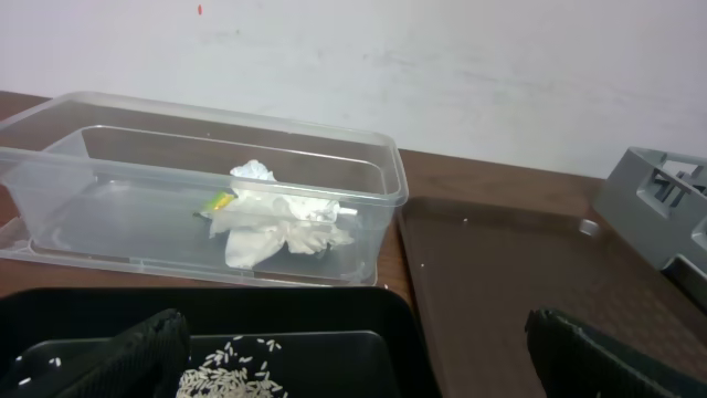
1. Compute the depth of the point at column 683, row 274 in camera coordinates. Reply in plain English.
From the viewpoint of this photo, the point at column 683, row 274 is 404 millimeters away.
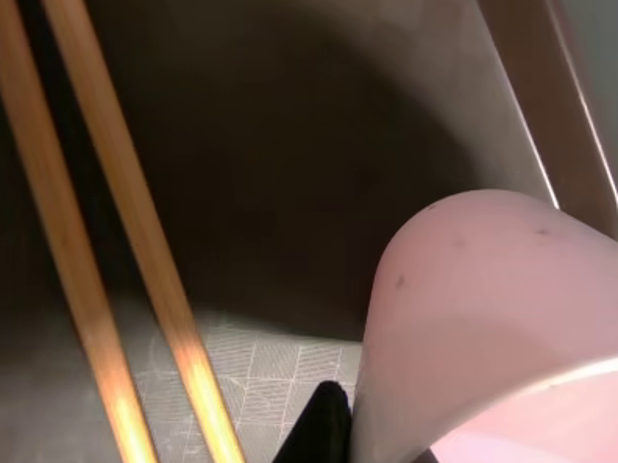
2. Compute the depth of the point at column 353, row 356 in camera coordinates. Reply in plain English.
From the viewpoint of this photo, the point at column 353, row 356 is 145 millimeters away.
